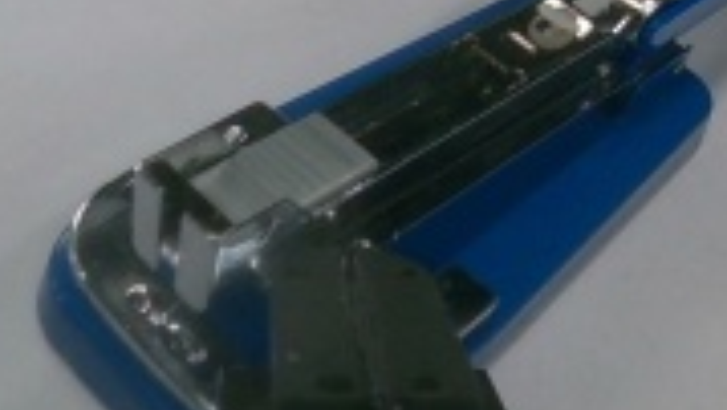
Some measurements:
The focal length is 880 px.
Q: Measure the stapler at column 452, row 148 to pixel column 245, row 355, straight line.
(A) 79 mm
(B) 191 mm
(C) 50 mm
(D) 123 mm
A: (C) 50 mm
Q: Give me the range from the camera to the stapler at column 452, row 148.
(A) 84 mm
(B) 32 mm
(C) 136 mm
(D) 51 mm
A: (C) 136 mm
Q: distance camera pixel column 50, row 371
(A) 179 mm
(B) 254 mm
(C) 89 mm
(D) 127 mm
A: (D) 127 mm
Q: If I'm looking through this camera, how far away is pixel column 30, row 22?
(A) 177 mm
(B) 85 mm
A: (A) 177 mm
Q: For pixel column 71, row 50 and pixel column 432, row 111, whose distance to the camera is larger?
(A) pixel column 432, row 111
(B) pixel column 71, row 50
A: (B) pixel column 71, row 50
Q: distance camera pixel column 339, row 144
(A) 122 mm
(B) 67 mm
A: (A) 122 mm
